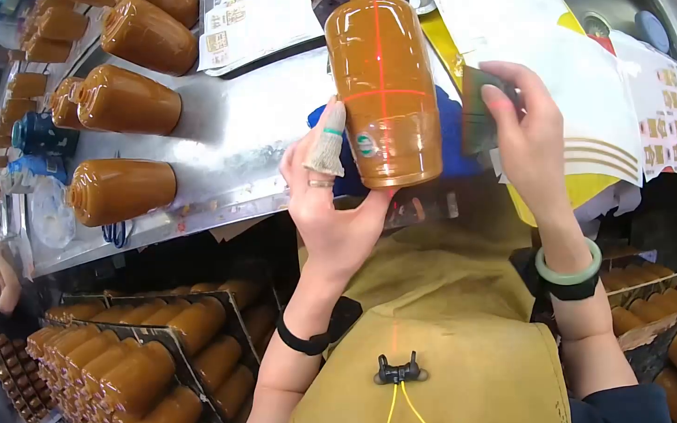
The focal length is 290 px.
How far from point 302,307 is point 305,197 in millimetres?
129

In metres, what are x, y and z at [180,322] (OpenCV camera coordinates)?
(-0.346, 0.230, 0.516)

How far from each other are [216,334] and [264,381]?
347 mm

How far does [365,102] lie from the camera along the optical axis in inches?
8.26

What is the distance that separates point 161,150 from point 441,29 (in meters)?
0.450

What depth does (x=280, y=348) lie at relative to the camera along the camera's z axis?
1.048ft

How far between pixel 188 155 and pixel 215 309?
1.237ft

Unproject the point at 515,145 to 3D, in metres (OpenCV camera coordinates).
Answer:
(0.140, -0.054, 0.194)

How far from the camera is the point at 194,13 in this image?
0.364 m

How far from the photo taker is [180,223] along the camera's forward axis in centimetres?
40.0

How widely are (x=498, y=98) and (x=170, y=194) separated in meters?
0.440

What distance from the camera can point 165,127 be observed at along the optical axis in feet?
1.228

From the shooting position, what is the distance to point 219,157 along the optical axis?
1.250 ft

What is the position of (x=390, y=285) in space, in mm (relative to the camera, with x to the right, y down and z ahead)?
(70, 102, 382)

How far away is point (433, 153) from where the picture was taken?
23.3 centimetres

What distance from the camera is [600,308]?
0.198m

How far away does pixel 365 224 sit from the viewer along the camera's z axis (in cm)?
24.5
